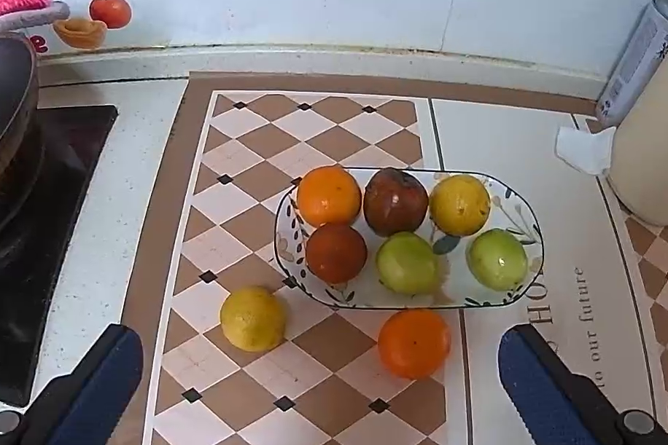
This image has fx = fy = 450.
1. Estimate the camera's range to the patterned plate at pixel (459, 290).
Close to 41.6 cm.
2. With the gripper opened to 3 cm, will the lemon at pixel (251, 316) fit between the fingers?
No
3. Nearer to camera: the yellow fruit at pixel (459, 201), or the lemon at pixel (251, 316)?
Pretty sure it's the lemon.
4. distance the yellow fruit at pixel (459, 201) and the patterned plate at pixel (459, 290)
My estimate is 8.7 cm.
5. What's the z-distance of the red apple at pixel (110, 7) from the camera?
The camera is 51.0 cm from the red apple at pixel (110, 7).
